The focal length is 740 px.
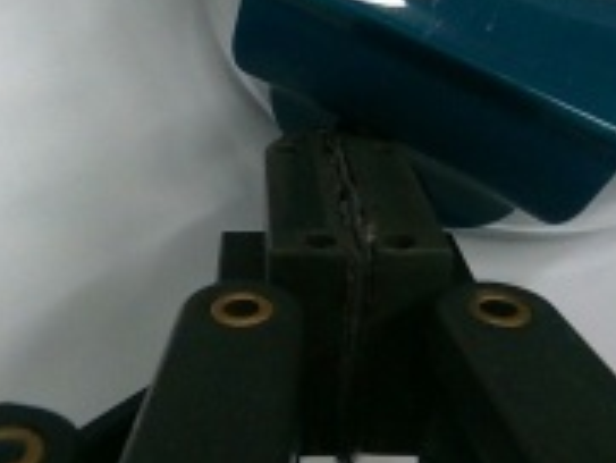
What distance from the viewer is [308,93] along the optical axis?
9.1cm

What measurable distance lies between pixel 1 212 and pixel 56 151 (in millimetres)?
17

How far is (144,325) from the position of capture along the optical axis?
0.443 feet

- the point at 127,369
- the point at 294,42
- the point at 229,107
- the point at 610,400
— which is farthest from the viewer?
the point at 229,107

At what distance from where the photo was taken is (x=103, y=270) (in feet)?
0.453

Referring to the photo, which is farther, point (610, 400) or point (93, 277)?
point (93, 277)

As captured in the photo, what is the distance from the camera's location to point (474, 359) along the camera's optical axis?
67mm

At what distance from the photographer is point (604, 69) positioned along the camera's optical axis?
77mm

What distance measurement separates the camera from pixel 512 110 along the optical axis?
7.8 cm

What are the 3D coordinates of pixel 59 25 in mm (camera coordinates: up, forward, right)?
(46, 160, -56)

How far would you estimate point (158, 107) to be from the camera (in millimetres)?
155

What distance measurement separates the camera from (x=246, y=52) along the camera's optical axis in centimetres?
8.9

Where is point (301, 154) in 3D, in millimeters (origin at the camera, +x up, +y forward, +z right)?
(10, 91, -1)

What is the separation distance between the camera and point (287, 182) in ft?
0.282

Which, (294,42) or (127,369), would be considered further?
(127,369)

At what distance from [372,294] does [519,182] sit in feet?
0.078

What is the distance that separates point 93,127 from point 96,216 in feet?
0.068

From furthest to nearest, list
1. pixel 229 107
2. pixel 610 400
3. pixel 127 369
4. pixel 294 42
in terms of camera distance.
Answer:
pixel 229 107 > pixel 127 369 > pixel 294 42 > pixel 610 400

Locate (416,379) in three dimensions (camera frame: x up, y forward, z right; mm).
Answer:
(-15, 80, 11)

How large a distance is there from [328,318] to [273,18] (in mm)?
34

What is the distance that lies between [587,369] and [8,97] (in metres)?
0.128

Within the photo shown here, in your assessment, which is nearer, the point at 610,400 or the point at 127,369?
the point at 610,400
